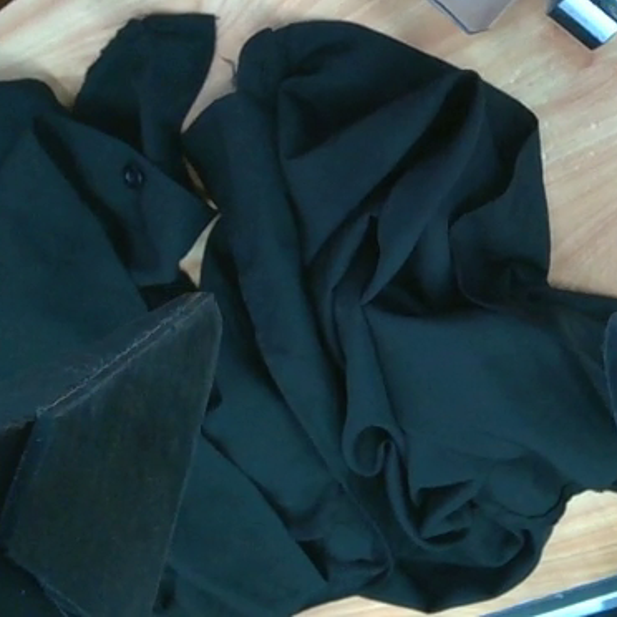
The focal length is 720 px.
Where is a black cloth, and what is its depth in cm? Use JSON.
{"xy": [407, 438], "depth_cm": 32.0}
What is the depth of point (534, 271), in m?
0.34
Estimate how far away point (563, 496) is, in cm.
36.4
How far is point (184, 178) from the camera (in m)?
0.34
